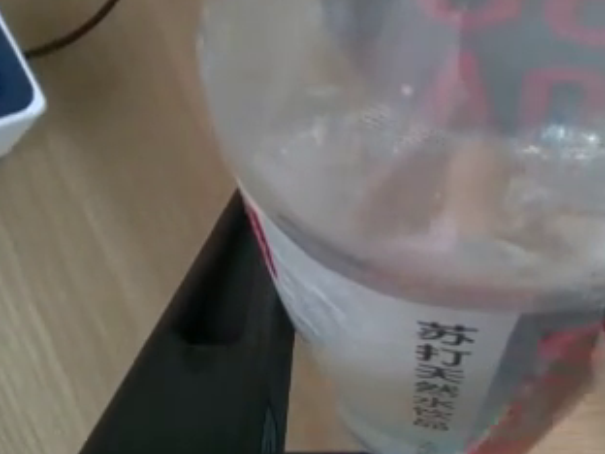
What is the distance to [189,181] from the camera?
44.5cm

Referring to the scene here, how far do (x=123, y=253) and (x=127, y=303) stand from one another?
0.030m

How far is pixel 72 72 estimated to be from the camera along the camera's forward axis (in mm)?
407

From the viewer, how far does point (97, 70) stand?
419 mm

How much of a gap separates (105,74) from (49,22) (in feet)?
0.143

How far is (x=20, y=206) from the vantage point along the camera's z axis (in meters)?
0.370

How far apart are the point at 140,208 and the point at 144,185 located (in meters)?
0.016

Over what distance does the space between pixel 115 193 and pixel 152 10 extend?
0.141m

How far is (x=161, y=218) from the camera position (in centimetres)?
42.5

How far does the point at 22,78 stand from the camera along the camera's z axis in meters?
0.313

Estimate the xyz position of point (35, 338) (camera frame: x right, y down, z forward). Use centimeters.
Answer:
(-13.8, 5.8, 36.0)

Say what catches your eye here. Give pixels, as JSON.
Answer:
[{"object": "clear plastic bottle", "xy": [514, 127]}]

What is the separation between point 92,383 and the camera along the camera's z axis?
374 millimetres

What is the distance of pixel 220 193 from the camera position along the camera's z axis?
1.507 ft

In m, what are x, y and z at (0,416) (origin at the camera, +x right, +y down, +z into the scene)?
(-0.146, 0.092, 0.341)
